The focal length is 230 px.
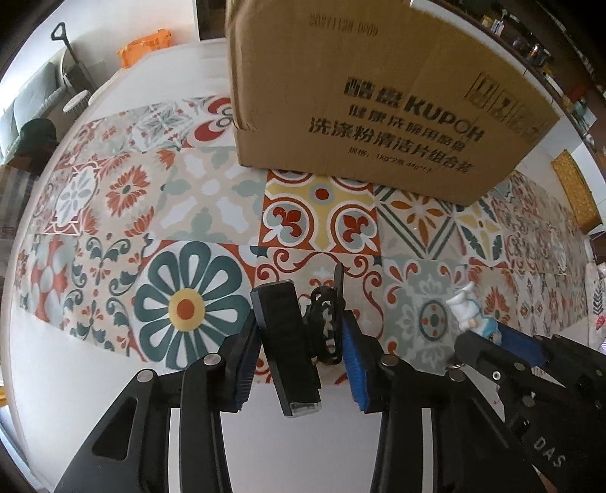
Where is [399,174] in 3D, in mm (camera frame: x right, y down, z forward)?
(81, -68, 170)

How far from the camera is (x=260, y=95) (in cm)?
11.1

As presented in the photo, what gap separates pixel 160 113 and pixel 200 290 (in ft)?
0.769

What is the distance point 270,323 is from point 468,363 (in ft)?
0.382

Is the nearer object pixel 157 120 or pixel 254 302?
pixel 254 302

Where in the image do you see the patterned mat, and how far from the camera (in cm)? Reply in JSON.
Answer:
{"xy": [189, 212], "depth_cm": 16.5}

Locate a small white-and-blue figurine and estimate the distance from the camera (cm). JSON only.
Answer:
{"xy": [468, 311], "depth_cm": 11.1}

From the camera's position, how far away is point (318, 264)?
16.2 centimetres

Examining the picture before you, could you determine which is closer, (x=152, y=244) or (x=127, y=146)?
(x=152, y=244)

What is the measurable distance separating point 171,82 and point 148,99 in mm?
49

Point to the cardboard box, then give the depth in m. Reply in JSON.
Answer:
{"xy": [371, 95], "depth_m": 0.106}

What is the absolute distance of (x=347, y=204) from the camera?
0.182 m

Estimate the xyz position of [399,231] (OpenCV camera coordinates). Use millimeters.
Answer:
(81, -22, 179)

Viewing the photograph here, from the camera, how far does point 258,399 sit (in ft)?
0.417

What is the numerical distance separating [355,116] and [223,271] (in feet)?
0.437

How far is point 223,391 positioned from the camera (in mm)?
67

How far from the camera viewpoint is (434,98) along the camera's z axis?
9.6cm

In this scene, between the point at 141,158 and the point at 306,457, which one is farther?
the point at 141,158

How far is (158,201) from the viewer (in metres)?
0.166

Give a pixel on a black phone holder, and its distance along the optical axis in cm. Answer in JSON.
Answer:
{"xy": [288, 349], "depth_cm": 10.0}

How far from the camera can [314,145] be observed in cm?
15.1

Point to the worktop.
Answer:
[76,379]
